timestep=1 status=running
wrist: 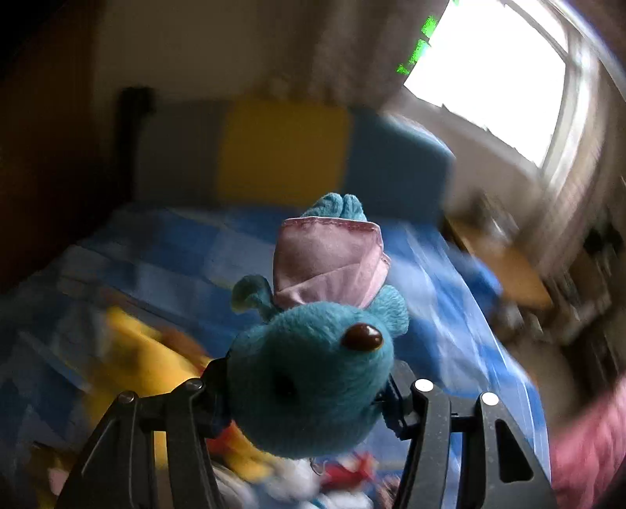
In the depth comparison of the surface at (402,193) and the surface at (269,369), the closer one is the surface at (269,369).
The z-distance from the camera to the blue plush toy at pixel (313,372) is 0.072 metres.
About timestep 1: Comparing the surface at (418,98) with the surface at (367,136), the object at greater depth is the surface at (418,98).
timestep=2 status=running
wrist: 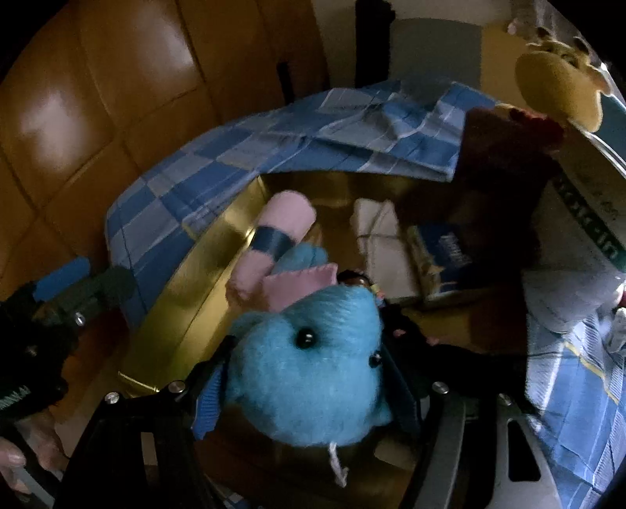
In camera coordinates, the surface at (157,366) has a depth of 0.182 metres.
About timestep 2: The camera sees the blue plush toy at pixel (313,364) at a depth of 0.081 metres.
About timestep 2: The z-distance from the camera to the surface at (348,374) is 0.081 metres.
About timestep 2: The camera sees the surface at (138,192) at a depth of 0.507 metres.
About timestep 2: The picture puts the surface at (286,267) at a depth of 0.175 metres.
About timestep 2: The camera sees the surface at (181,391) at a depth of 0.070 metres.
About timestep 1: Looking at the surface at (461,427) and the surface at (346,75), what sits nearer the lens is the surface at (461,427).
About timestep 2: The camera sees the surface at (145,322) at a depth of 0.170 metres.
